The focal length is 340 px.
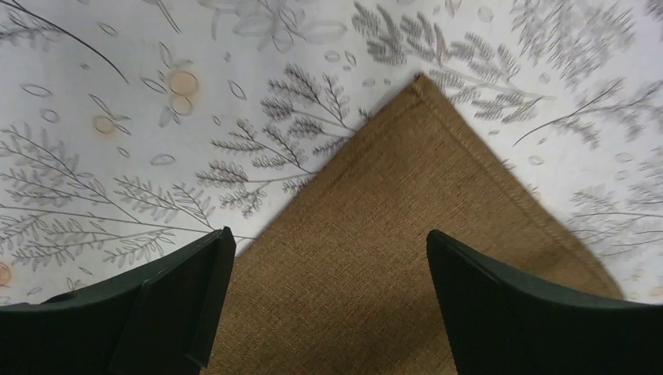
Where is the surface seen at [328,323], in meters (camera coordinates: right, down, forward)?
(-0.003, 0.083, 0.211)

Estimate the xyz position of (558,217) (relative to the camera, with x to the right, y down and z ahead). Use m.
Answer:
(0.138, 0.016, 0.204)

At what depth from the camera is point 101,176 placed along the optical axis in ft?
0.536

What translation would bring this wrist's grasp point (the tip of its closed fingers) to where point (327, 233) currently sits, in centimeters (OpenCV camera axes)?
(-0.1, 0.5, 3.9)

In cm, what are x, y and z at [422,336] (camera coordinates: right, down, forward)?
(5.9, 9.6, 22.0)

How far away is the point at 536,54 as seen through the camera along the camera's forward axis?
0.166 m

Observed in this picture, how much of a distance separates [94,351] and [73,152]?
132mm

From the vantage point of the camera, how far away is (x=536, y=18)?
0.526 ft

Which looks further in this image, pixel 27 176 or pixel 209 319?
pixel 27 176

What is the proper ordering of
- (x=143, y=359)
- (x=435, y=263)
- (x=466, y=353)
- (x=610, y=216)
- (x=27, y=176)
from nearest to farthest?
(x=143, y=359) < (x=466, y=353) < (x=435, y=263) < (x=27, y=176) < (x=610, y=216)

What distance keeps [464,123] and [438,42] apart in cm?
4.3

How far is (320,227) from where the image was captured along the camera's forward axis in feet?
0.613

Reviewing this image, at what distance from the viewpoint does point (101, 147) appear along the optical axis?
0.521 feet

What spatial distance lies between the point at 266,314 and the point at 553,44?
0.215m

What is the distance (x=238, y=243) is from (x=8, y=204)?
11.1cm

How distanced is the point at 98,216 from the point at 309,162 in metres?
0.111

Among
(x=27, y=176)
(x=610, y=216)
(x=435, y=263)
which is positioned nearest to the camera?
(x=435, y=263)

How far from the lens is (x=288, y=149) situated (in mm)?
169

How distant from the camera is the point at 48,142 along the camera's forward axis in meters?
0.155

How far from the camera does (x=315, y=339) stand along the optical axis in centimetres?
21.4

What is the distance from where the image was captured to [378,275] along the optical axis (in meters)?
0.203

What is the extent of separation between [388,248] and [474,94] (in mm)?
96

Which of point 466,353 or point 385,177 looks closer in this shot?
point 466,353

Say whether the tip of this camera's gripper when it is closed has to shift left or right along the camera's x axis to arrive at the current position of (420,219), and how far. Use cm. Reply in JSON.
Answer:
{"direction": "right", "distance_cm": 5.2}

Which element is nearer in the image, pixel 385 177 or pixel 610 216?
pixel 385 177

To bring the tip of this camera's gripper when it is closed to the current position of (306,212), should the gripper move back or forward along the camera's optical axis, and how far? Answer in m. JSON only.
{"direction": "forward", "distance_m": 0.033}

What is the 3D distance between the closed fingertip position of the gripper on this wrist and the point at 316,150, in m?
0.046
